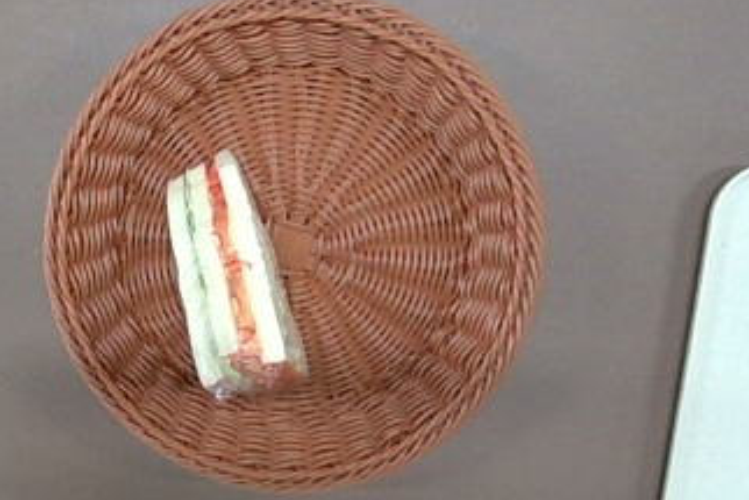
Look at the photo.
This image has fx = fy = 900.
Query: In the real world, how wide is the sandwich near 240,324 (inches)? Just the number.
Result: 2.2
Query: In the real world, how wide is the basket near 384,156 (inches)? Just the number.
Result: 11.4
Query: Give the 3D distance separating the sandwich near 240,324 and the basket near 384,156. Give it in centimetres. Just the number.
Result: 15.7
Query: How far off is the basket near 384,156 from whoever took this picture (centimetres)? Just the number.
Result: 55.3
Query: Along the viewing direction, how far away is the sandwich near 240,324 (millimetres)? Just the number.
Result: 481
